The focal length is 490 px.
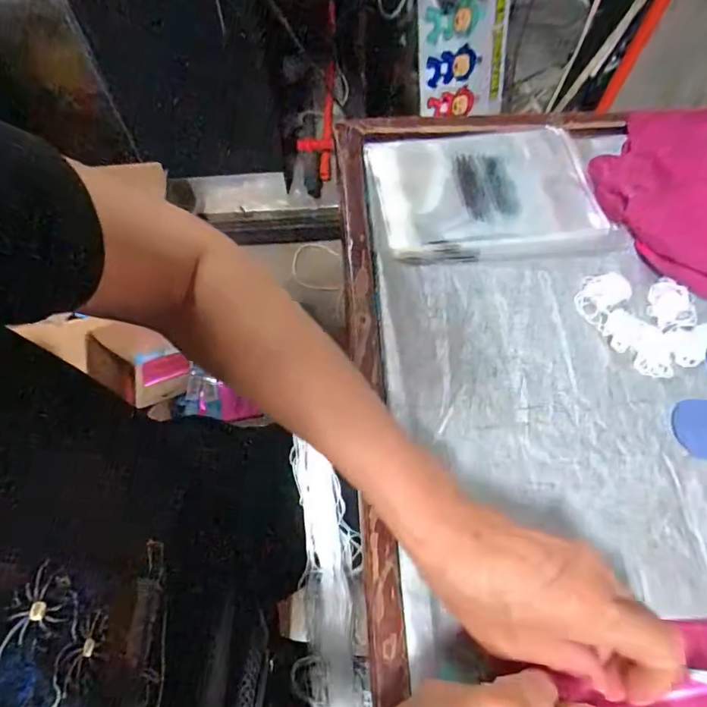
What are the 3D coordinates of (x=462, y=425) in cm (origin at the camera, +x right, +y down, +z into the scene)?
(7.9, 5.3, 35.4)

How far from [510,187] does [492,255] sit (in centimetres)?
7.7

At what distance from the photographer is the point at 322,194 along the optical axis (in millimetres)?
1202

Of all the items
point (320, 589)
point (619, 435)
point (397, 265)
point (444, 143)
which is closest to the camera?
point (619, 435)

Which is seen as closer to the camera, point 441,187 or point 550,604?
point 550,604

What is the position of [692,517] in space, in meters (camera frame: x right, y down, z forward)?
(0.234, 0.113, 0.335)

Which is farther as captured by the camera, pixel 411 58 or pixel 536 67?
pixel 411 58

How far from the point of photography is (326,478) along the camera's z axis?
1.665ft

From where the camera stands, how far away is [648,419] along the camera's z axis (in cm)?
36.4

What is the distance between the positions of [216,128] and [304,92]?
0.246m

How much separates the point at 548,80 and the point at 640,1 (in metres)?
0.500

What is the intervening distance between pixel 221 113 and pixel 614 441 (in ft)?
3.925

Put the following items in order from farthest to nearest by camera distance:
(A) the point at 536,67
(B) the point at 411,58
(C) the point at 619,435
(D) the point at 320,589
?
(B) the point at 411,58 → (A) the point at 536,67 → (D) the point at 320,589 → (C) the point at 619,435

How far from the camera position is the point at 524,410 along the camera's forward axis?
1.192 feet

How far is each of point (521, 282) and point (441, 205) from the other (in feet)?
0.323

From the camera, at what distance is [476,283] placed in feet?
1.336

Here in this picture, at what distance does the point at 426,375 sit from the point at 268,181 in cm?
94.0

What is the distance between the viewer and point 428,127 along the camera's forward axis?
46.5 cm

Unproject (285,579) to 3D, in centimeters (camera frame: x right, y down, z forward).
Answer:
(-7.5, 24.9, 53.5)

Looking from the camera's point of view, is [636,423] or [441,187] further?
[441,187]

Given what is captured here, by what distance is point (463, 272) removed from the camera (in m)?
0.411

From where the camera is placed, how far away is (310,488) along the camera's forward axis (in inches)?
19.91

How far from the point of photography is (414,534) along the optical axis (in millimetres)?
264
